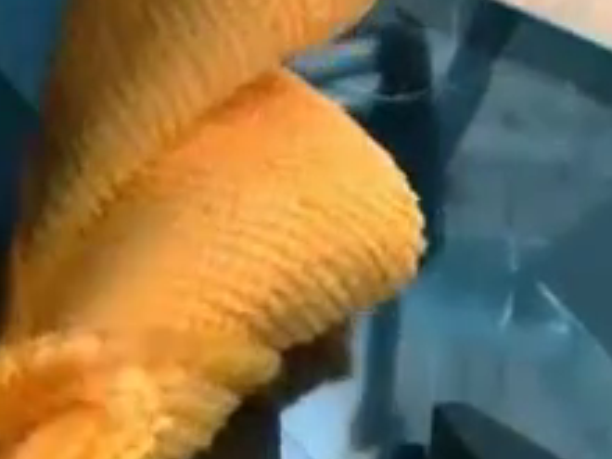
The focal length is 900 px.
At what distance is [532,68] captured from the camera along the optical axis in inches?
6.39

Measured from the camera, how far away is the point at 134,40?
10.6cm

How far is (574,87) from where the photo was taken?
0.534 ft

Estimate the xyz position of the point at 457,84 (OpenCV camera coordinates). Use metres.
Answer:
(0.026, -0.025, 0.159)

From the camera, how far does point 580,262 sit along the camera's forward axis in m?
0.152

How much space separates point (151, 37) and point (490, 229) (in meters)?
0.070

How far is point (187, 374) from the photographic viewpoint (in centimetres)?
9.5

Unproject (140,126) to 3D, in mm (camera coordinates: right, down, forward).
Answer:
(-20, -12, 107)

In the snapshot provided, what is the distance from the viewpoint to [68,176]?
107 mm

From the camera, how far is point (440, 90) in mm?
158

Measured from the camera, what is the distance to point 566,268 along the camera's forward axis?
0.152 metres

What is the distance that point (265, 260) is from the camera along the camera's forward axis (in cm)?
10.0

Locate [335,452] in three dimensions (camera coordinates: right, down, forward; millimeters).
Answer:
(4, 31, 126)

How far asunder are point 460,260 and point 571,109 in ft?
0.122
